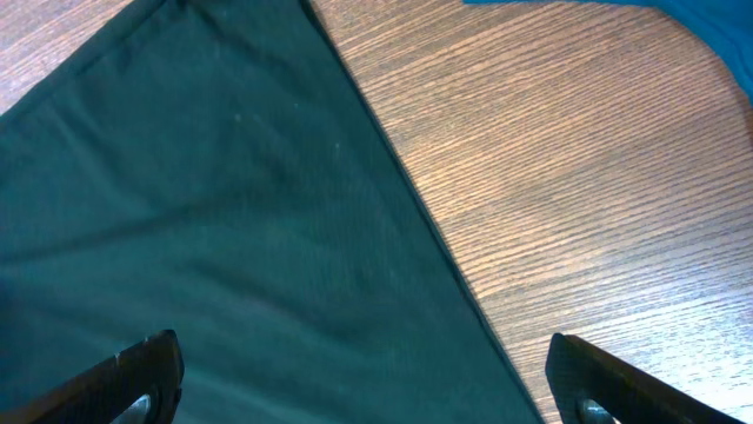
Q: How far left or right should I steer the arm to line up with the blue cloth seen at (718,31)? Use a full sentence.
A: Relative to the jaws, the side-to-side position of the blue cloth is 16.5 centimetres to the right.
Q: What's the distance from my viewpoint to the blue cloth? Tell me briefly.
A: The blue cloth sits 18.2 centimetres from the camera.
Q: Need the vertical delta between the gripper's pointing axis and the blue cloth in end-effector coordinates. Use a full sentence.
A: The gripper's vertical error to the blue cloth, expressed in its own frame, is 7.4 centimetres up.
